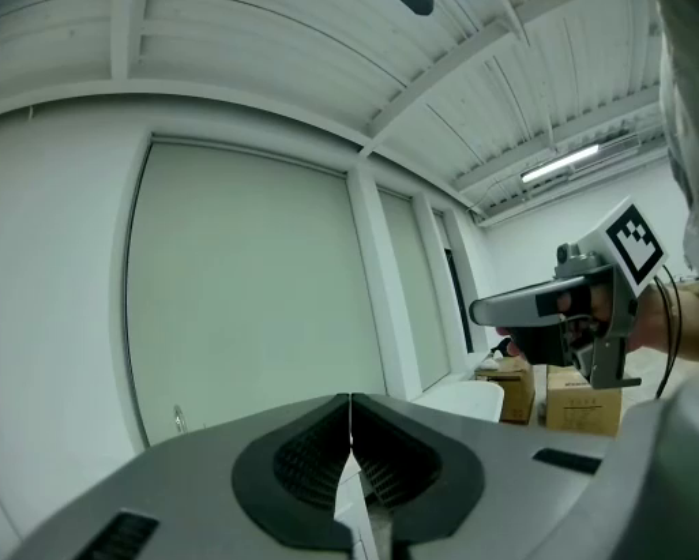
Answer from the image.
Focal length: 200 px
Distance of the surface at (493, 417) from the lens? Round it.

It's 0.8 m away.

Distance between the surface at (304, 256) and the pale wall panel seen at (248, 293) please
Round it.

I'd say 0.4 m.

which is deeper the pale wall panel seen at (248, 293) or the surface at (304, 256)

That would be the surface at (304, 256).

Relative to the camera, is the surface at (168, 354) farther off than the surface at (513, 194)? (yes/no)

no

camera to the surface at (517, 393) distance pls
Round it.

Maybe 1.2 m.

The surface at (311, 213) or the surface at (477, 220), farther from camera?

It's the surface at (477, 220).

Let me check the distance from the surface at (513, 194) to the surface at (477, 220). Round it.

The distance is about 0.9 m.

